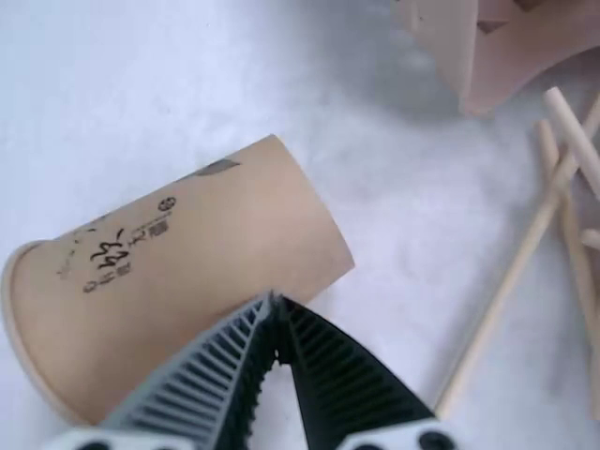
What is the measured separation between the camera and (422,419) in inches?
3.28

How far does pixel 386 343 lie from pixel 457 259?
39 millimetres

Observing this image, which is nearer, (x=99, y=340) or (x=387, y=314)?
(x=99, y=340)

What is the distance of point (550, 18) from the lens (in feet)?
0.515

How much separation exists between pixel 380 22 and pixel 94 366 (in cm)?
16.6

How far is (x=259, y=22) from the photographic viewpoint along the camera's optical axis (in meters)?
0.197

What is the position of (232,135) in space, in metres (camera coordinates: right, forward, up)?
(-0.030, 0.186, 0.040)

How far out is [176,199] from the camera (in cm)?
12.6

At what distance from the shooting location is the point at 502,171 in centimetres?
15.3

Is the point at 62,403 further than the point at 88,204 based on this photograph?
No

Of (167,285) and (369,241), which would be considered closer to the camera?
(167,285)

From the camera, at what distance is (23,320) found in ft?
0.365

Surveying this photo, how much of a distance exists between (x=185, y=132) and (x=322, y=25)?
0.253 feet

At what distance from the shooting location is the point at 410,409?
0.085 meters

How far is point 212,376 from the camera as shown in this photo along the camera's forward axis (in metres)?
0.091

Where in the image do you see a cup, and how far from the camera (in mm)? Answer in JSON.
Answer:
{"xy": [178, 271], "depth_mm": 118}

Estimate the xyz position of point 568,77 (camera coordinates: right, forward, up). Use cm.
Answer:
(9.7, 15.4, 5.4)

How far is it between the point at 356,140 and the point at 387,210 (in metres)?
0.032
